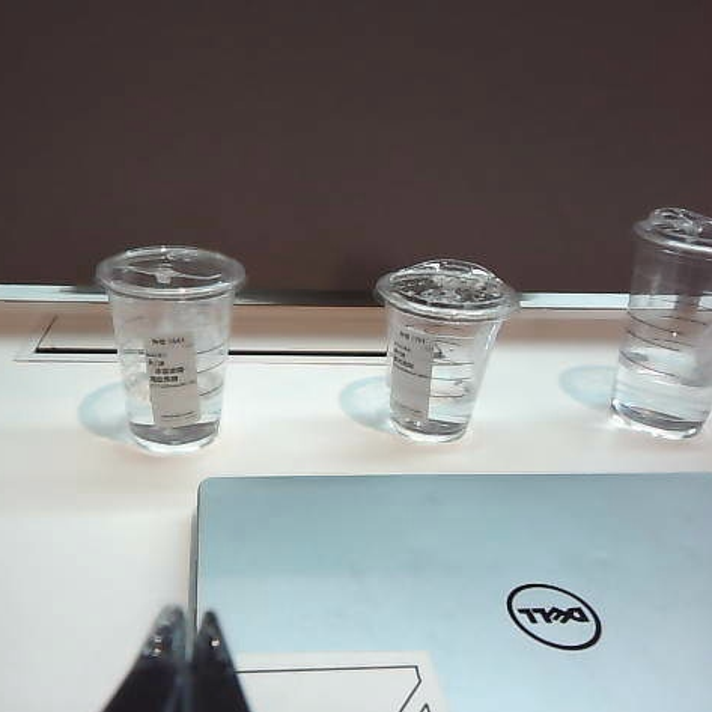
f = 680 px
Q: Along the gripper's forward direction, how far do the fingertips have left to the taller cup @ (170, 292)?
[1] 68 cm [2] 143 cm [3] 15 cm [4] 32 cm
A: 4
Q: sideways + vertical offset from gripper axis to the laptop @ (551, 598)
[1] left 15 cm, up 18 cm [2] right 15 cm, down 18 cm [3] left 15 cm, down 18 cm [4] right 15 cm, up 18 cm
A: 2
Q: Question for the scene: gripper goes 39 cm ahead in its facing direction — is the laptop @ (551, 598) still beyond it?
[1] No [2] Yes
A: 1
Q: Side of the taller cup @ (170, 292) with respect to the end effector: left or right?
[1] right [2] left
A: 2
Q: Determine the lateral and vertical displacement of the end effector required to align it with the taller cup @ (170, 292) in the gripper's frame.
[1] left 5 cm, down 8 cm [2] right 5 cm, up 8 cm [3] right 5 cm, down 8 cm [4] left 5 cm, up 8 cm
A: 1
